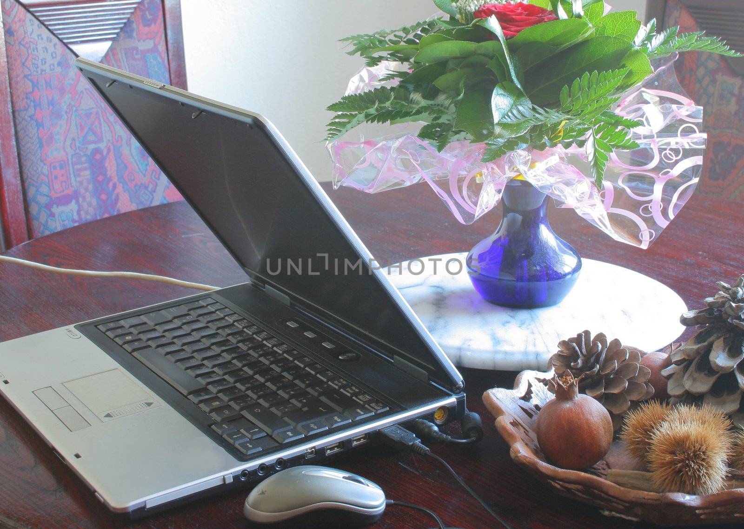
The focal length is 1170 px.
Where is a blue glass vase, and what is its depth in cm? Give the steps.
Location: (524, 254)
Opposite edges: (522, 181), (524, 306)
Span in the image = sqrt((524 - 522)^2 + (306 - 181)^2) = 125 px
Physical span ≈ 12.0 cm
Distance from the camera = focal length * physical span / span in the image = 1170 * 12.0 / 125 = 112.3 cm
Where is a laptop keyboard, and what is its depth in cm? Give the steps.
Location: (242, 374)
Opposite edges: (99, 324), (382, 412)
Span in the image = sqrt((382 - 99)^2 + (412 - 324)^2) = 296 px
Physical span ≈ 25.3 cm
Distance from the camera = focal length * physical span / span in the image = 1170 * 25.3 / 296 = 100.0 cm
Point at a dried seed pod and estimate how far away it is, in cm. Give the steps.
Location: (688, 457)
Opposite edges: (651, 443), (727, 470)
Span in the image = sqrt((727 - 651)^2 + (470 - 443)^2) = 81 px
Physical span ≈ 5.6 cm
Distance from the camera = focal length * physical span / span in the image = 1170 * 5.6 / 81 = 80.9 cm
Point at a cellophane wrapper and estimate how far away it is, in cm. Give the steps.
Location: (554, 168)
Opposite edges: (333, 163), (699, 163)
Span in the image = 699 - 333 = 366 px
Physical span ≈ 34.6 cm
Distance from the camera = focal length * physical span / span in the image = 1170 * 34.6 / 366 = 110.6 cm
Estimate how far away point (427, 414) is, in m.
0.928
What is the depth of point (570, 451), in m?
0.851
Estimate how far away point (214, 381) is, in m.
0.988
